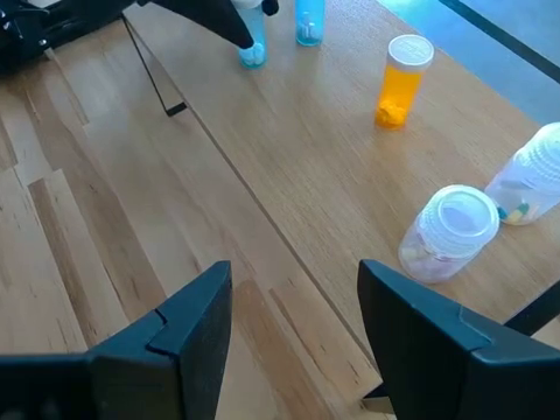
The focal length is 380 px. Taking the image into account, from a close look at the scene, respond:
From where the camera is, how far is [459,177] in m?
0.255

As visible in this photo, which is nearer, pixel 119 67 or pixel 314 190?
pixel 314 190

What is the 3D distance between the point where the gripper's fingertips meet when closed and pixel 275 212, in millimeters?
142

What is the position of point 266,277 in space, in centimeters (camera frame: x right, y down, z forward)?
(-1.4, 6.7, 38.1)

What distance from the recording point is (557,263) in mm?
227

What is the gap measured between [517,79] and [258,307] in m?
1.665

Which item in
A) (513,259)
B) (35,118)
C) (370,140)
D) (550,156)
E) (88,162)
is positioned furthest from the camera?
(35,118)

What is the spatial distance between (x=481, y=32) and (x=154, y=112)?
1734 millimetres

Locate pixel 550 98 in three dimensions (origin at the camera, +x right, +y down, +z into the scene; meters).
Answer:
(1.056, -0.436, 1.508)

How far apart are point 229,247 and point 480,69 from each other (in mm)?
1614

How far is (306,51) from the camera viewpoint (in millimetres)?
315

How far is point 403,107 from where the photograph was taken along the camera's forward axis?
0.854ft

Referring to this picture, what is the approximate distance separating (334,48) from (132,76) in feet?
1.070

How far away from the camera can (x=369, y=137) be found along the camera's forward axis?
0.273m

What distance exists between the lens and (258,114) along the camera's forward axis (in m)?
0.288

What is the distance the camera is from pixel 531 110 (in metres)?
1.488

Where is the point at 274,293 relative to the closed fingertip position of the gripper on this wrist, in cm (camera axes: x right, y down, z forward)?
(-1.2, 6.4, 26.4)

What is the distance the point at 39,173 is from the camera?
0.450 metres

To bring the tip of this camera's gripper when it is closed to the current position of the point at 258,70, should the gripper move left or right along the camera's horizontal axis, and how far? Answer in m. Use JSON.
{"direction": "left", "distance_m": 0.024}

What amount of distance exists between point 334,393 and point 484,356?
308mm

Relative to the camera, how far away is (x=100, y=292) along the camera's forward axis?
1.245 ft

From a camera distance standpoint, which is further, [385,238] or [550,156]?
[385,238]

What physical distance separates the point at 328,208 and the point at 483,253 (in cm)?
9.7

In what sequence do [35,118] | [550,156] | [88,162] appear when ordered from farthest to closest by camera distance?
[35,118] → [88,162] → [550,156]

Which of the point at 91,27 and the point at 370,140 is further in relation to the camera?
the point at 91,27

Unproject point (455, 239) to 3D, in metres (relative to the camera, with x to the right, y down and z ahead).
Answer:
(0.081, 0.014, 0.179)

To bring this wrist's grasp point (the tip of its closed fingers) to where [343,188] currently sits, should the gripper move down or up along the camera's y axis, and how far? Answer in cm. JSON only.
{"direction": "up", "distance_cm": 3.3}
